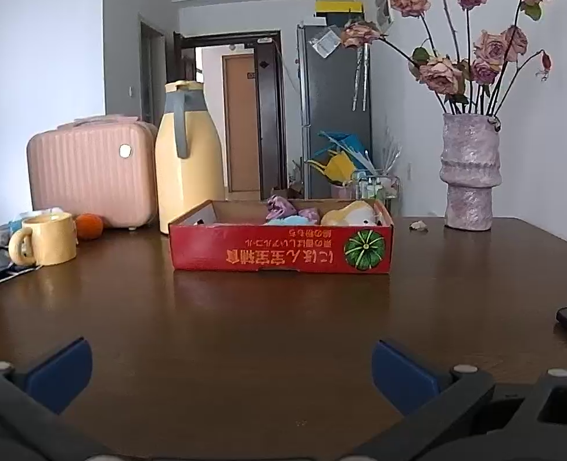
Find a shallow red cardboard box and give the pixel. Answer: (280, 249)
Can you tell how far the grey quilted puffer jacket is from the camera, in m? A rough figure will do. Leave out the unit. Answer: Not visible
Kindly provide the distance between the dark wooden table seen at (232, 313) and point (279, 165). (Unit: m) A rough figure will do. Leave out the unit. Answer: 4.7
Where in the image can you see the yellow jug? Answer: (186, 163)
